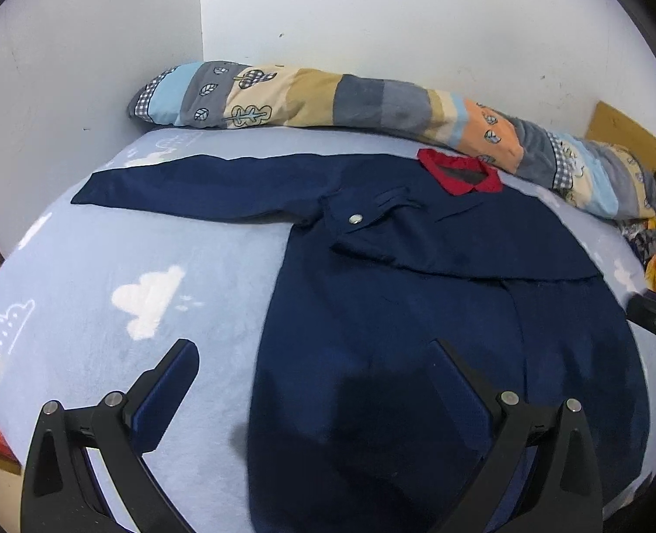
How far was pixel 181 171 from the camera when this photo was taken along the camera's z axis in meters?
0.387

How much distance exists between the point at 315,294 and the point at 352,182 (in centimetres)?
21.4

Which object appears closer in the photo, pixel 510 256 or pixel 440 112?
pixel 510 256

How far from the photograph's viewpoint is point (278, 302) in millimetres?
216

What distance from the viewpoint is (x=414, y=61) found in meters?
0.778

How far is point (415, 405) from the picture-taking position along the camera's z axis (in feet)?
0.528

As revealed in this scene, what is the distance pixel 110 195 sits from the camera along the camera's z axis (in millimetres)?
331

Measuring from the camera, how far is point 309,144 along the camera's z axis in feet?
1.634

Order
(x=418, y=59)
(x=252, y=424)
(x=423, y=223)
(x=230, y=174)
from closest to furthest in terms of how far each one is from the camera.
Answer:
(x=252, y=424) < (x=423, y=223) < (x=230, y=174) < (x=418, y=59)

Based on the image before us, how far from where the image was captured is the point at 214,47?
78.2cm

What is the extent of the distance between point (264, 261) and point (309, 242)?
0.049 meters

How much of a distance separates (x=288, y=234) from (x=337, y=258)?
0.065 metres

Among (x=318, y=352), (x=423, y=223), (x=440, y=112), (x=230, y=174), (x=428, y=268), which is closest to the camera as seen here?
(x=318, y=352)

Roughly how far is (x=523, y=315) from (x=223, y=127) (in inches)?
27.26

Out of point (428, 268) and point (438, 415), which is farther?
point (428, 268)

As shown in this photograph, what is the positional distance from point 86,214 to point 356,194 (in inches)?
16.41

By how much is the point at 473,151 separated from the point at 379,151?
24.4cm

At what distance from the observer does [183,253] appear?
25.4 centimetres

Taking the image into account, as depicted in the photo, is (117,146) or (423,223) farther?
(117,146)

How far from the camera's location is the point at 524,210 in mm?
353

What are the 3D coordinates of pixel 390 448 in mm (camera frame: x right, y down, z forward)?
(41, 115, 141)

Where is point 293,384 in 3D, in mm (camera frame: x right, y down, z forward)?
(-22, 79, 168)

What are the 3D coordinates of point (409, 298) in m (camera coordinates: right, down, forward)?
(0.070, 0.027, 0.225)
